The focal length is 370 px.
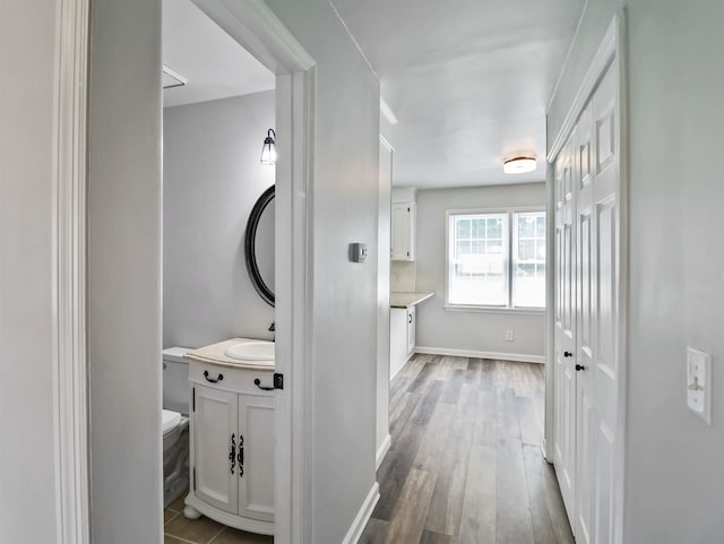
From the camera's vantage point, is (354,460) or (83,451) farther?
(354,460)

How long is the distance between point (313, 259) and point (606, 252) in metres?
1.02

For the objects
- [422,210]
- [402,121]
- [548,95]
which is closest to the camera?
[548,95]

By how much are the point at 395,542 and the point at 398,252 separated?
390 centimetres

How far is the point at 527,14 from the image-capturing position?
5.01 ft

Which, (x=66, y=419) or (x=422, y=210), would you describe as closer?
(x=66, y=419)

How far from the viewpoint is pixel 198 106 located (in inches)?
97.5

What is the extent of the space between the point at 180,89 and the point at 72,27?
1.99m

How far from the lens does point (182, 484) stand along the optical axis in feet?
7.43

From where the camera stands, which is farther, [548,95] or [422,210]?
[422,210]

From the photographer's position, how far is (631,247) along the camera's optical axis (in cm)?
101

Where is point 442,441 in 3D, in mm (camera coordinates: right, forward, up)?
(629, 2896, -1319)

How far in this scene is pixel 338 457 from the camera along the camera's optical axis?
165 centimetres

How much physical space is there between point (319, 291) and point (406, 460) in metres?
1.81

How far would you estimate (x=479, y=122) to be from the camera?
2.80 meters

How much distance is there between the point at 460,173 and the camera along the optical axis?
4523 millimetres

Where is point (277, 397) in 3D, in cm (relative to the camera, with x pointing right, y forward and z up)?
(-31, 135, -46)

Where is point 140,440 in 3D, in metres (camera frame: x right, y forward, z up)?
(-0.42, 0.71, -0.32)

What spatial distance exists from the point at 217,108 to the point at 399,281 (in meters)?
3.79

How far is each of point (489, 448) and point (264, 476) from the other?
5.78ft

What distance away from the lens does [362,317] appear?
6.36ft

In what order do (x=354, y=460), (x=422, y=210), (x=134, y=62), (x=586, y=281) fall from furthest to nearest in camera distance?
(x=422, y=210)
(x=354, y=460)
(x=586, y=281)
(x=134, y=62)

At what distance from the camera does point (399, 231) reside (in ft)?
17.6
